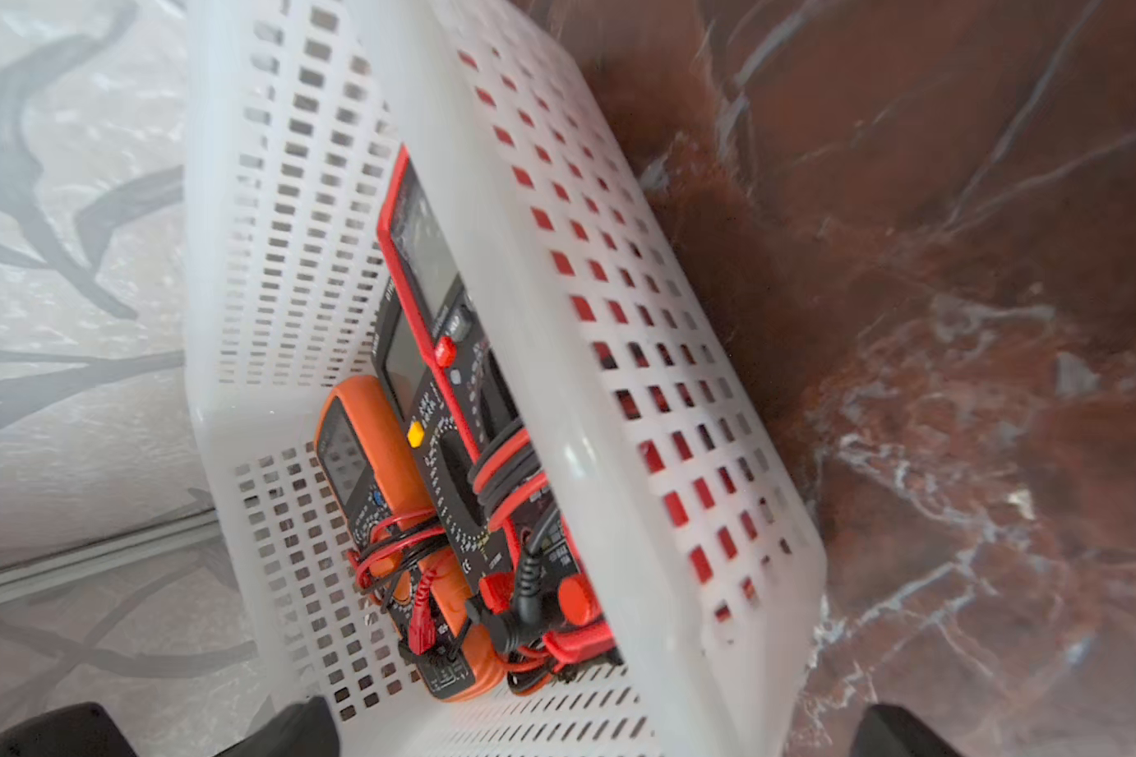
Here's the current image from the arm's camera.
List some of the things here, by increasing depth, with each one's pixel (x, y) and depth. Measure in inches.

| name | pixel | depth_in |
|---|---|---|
| red black multimeter | [462, 426] | 7.6 |
| orange multimeter | [402, 558] | 11.0 |

